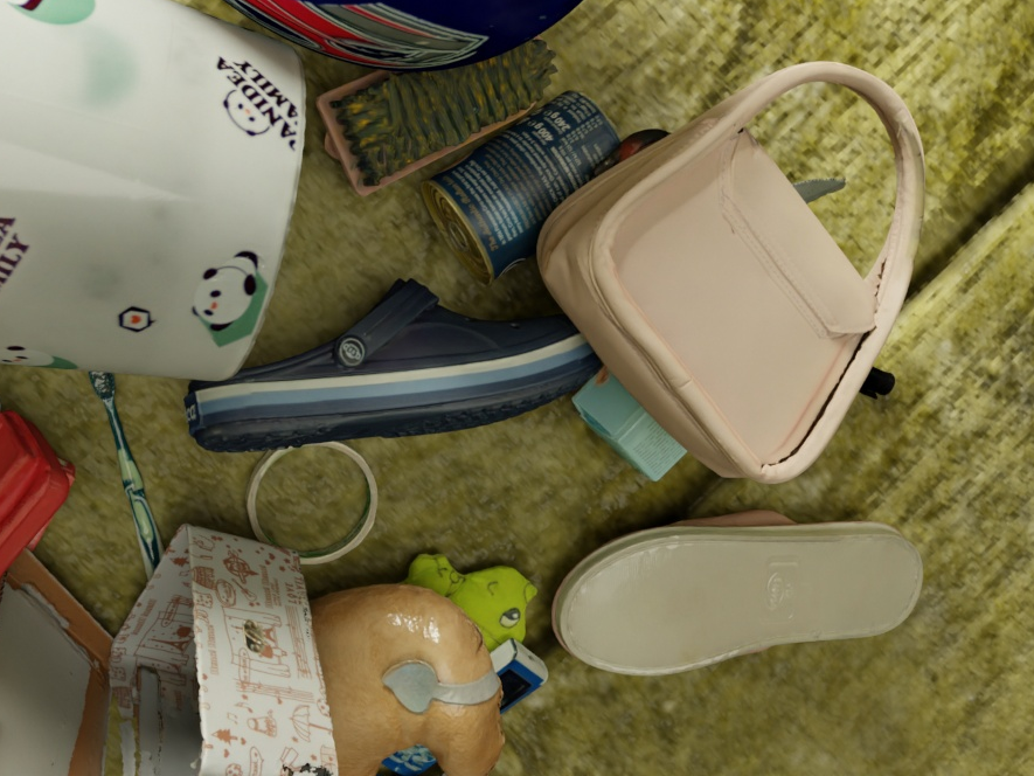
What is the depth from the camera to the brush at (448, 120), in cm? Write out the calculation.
Edge pixels: (327, 152), (546, 42)
Real size across the line of sight ≈ 14.6 cm
Size in the image = √((546 - 327)² + (152 - 42)²) = 245 px
Focal length ≈ 1070 px
Depth = focal length × real size / size in the image = 1070 × 14.6 / 245 = 63.8 cm
